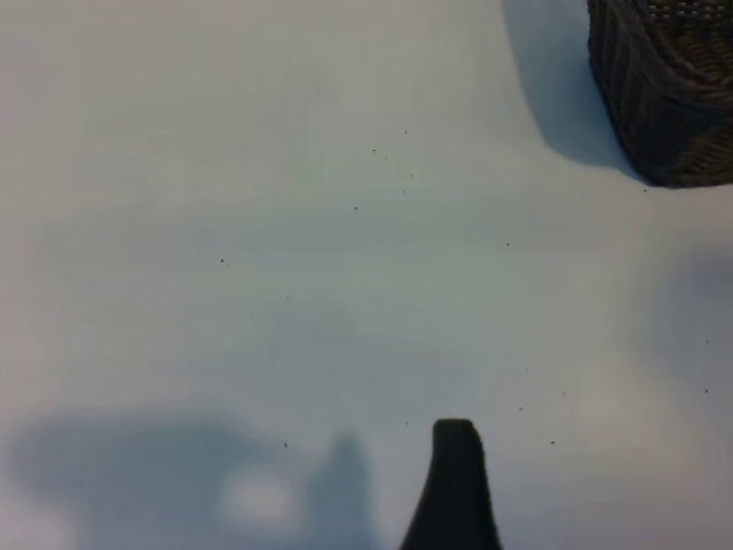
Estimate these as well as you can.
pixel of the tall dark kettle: Not in this picture.
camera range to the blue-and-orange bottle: Not in view.
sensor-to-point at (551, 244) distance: 301mm.
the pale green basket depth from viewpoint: Pale green basket not visible.
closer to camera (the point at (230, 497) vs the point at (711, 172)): The point at (230, 497).
